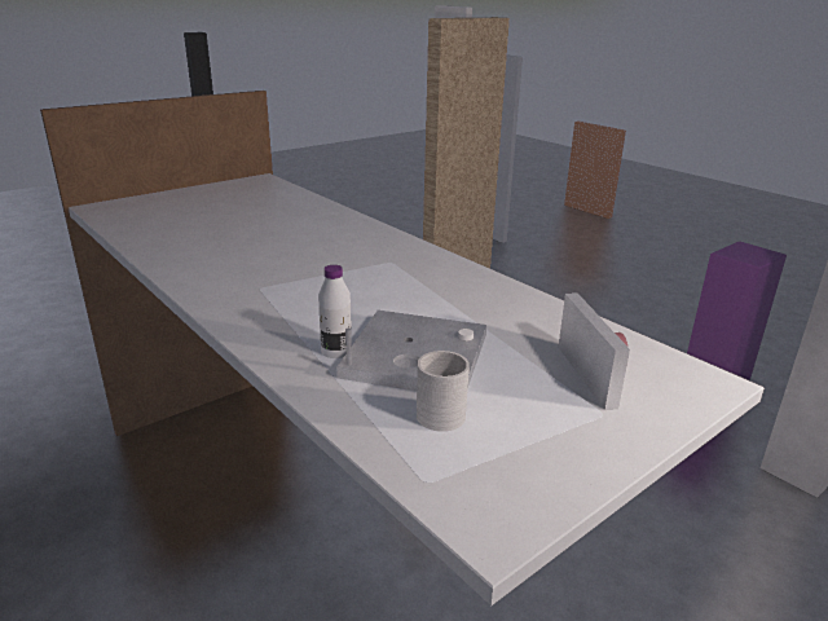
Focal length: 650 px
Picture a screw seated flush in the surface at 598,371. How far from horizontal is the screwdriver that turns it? 0°
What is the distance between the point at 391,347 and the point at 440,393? 0.216m
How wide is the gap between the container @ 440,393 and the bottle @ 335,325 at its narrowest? 0.191m
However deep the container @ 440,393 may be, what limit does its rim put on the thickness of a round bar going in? 0.065m
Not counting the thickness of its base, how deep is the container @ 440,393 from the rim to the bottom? 0.087m
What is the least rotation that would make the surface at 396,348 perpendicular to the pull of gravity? 2°
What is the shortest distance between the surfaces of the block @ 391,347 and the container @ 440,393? 0.018m
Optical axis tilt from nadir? 63°
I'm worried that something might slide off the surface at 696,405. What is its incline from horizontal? 0°
